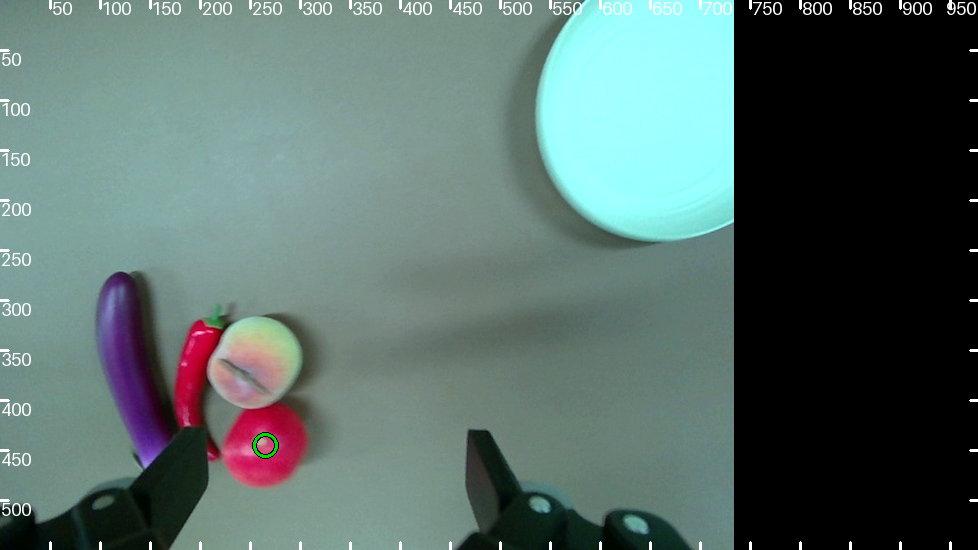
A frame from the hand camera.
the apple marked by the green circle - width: 7.1 cm
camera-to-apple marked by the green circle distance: 39.4 cm
